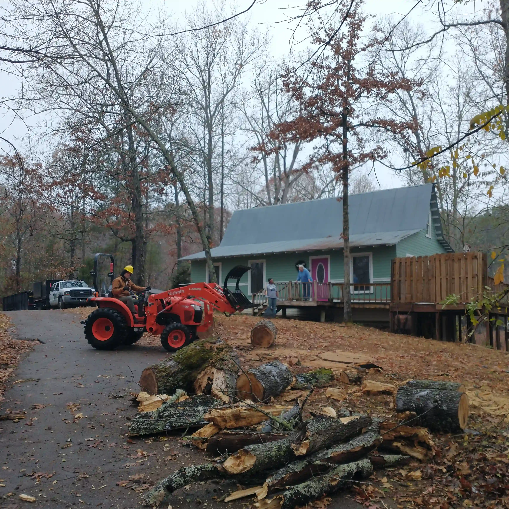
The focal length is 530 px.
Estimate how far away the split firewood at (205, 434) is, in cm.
586.7
